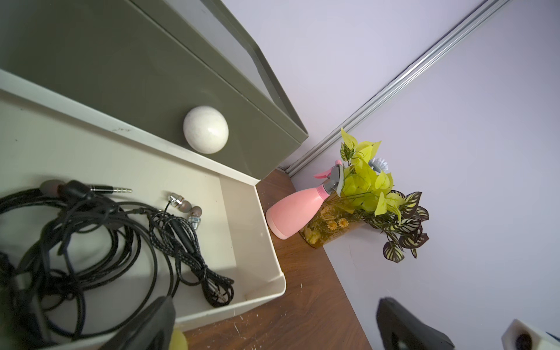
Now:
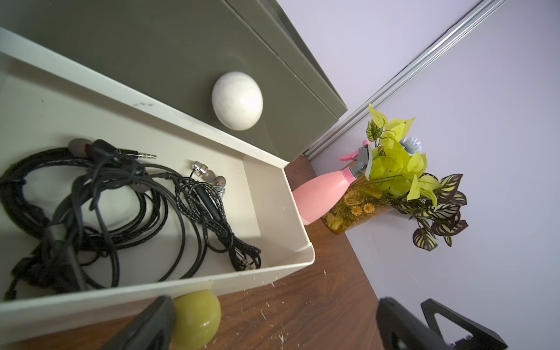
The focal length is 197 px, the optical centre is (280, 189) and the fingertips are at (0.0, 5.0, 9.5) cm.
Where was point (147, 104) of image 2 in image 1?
[125, 129]
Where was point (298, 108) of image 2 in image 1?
[263, 135]
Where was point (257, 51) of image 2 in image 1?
[222, 91]
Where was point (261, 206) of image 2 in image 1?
[236, 232]
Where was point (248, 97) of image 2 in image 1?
[214, 128]
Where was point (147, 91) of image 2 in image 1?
[125, 119]
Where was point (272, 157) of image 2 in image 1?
[245, 176]
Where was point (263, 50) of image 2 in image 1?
[227, 90]
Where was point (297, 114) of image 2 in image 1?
[263, 139]
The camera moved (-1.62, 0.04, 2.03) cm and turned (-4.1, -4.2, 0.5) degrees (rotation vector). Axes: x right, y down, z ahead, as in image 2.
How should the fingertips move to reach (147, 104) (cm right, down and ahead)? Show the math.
Match in image 1: (125, 129)
Lens distortion: small
With the camera's turn undone = (125, 129) rotated by (4.1, 4.2, -0.5) degrees = (143, 118)
Parallax in y = 118 - 104 = 14 px
Pixels from centre = 118 - 189 = -71 px
Depth = (focal length * move down - pixels from centre * move ahead) / parallax = (197 * 0.04 - (-71) * 2.03) / 14 = (7.88 - (-144.13)) / 14 = 152.01 / 14 = 10.9 cm
Right of the camera ≈ -7.4 cm
Down from the camera ≈ -4.5 cm
From the fingertips = (right, down, depth) - fingertips = (-7.4, -4.5, 10.9) - (0.0, 5.0, 9.5) = (-7.4, -9.5, 1.4) cm
Between the fingers? no
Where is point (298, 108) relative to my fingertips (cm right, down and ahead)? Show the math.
Match in image 1: (263, 135)
Lens distortion: small
With the camera's turn undone = (263, 135) rotated by (4.1, 4.2, -0.5) degrees = (277, 120)
Parallax in x = 277 - 298 = -21 px
Pixels from centre = 277 - 280 = -3 px
Depth = (focal length * move right - pixels from centre * move ahead) / parallax = (197 * (-1.62) - (-3) * 2.03) / (-21) = (-319.14 - (-6.09)) / (-21) = -313.05 / (-21) = 14.9 cm
Right of the camera ≈ 1.4 cm
Down from the camera ≈ -5.7 cm
From the fingertips = (right, down, depth) - fingertips = (1.4, -5.7, 14.9) - (0.0, 5.0, 9.5) = (1.4, -10.7, 5.4) cm
Between the fingers? no
